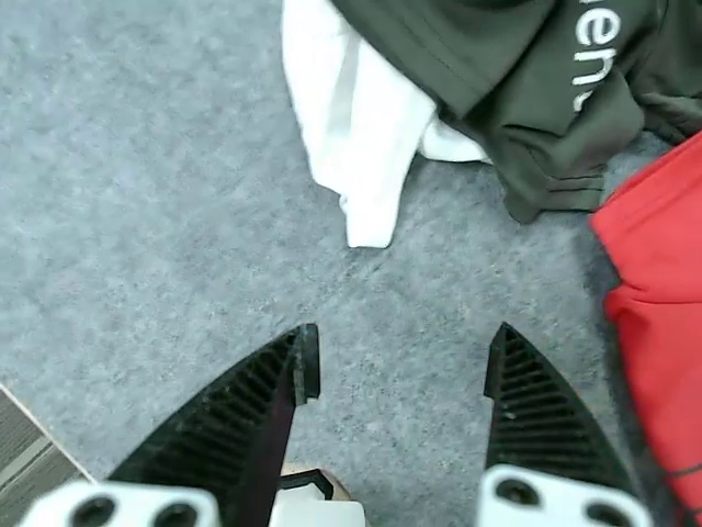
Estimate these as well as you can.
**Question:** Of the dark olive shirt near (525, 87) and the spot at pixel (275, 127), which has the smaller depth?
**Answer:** The dark olive shirt near (525, 87)

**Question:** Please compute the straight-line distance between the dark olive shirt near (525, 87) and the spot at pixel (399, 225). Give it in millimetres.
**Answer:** About 84 millimetres

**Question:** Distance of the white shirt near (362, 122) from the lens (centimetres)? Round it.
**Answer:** About 23 centimetres

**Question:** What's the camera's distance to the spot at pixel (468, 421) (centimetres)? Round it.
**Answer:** About 26 centimetres

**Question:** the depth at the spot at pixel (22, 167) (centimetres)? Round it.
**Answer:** About 25 centimetres

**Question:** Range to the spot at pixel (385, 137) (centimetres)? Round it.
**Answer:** About 22 centimetres

